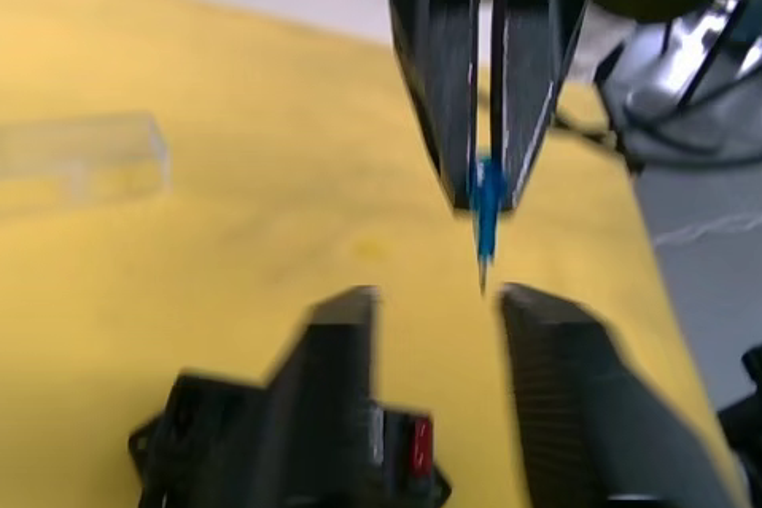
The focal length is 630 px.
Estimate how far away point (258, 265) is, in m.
0.281
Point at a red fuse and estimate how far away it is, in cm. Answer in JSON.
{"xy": [420, 461], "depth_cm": 20.0}
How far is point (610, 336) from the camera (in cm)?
7.7
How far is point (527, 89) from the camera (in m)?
0.096
